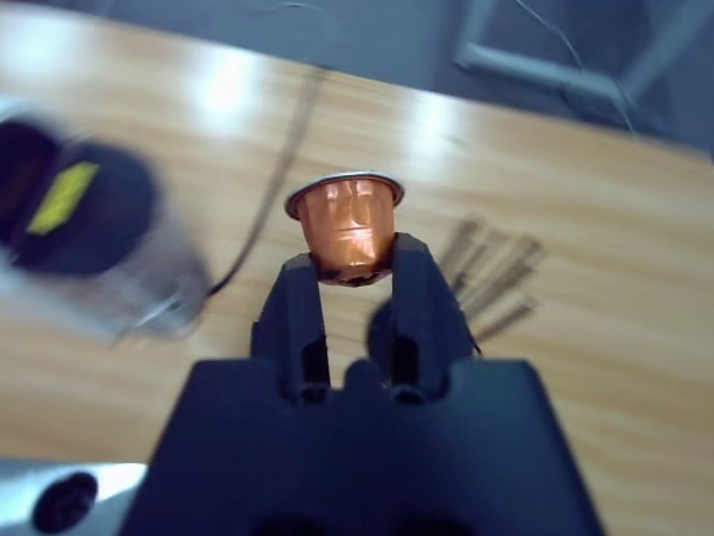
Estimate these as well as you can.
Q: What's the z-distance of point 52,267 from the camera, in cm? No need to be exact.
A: It's roughly 22cm from the lens.
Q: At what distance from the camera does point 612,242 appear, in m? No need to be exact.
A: 0.48m or so.
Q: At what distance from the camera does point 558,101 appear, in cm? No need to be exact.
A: Point 558,101 sits about 165cm away.
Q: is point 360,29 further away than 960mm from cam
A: Yep
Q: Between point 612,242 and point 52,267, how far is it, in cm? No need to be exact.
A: Around 55cm, point to point.
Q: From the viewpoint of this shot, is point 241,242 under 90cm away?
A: Yep
